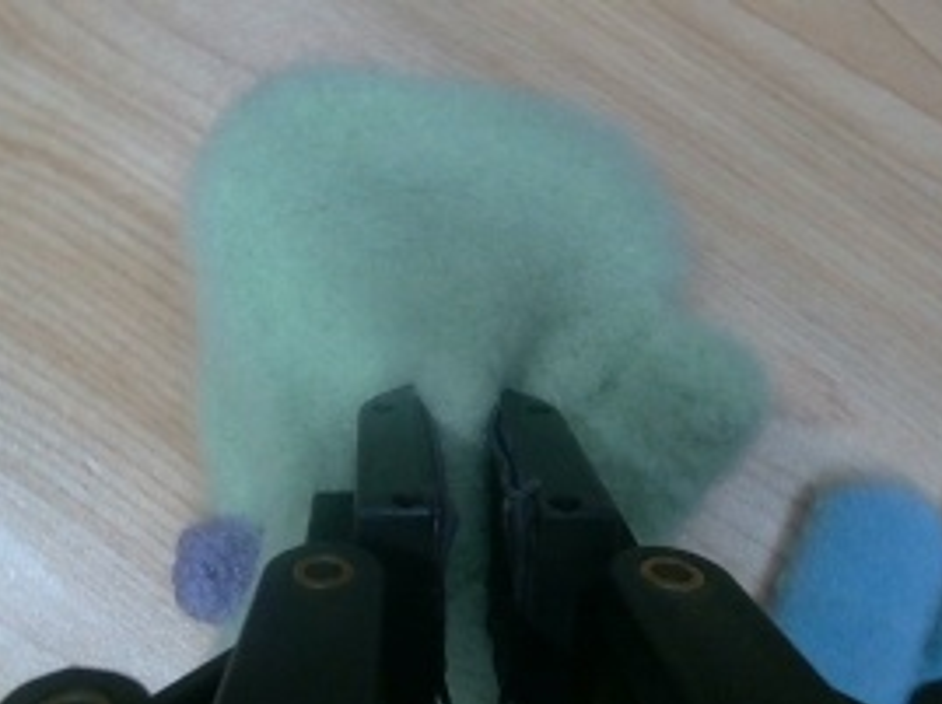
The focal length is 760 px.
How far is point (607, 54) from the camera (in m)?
0.127
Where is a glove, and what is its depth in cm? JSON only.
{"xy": [912, 604], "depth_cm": 10.8}
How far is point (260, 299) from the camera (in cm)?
10.3
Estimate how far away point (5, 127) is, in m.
0.125
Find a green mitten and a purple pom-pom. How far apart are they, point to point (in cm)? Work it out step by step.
Green mitten: at (334, 229), depth ≈ 10.1 cm
Purple pom-pom: at (215, 562), depth ≈ 11.5 cm
Difference in the image plane ≈ 5.0 cm
Depth difference = 11.5 − 10.1 = 1.4 cm
Straight-line distance = √(difference in the image plane² + depth difference²) = √(5.0² + 1.4²) = 5.2 cm
